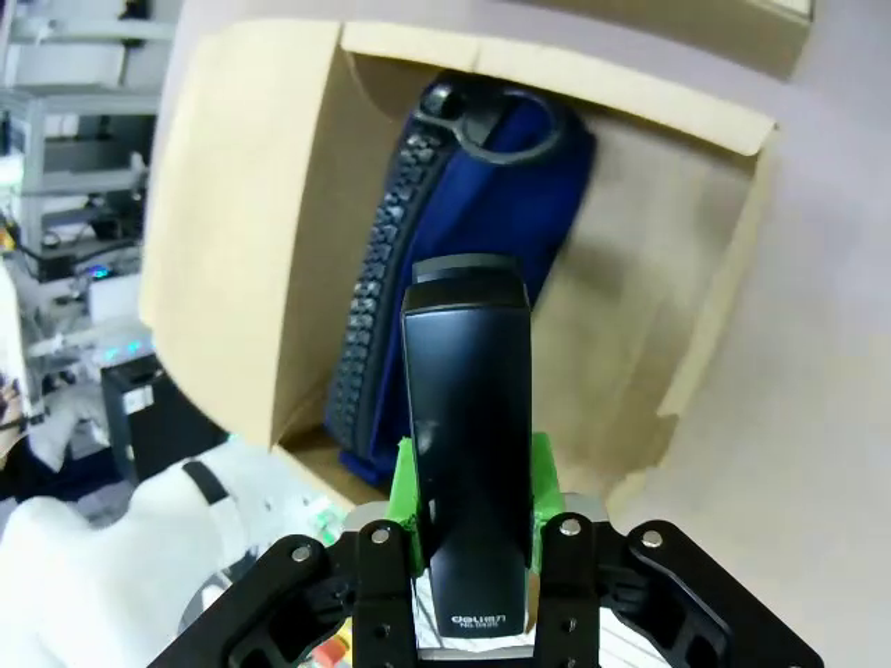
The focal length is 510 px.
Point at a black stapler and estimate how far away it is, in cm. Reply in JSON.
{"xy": [471, 361], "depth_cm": 10.6}
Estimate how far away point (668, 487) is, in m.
0.253
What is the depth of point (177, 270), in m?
0.312
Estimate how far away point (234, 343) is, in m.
0.281
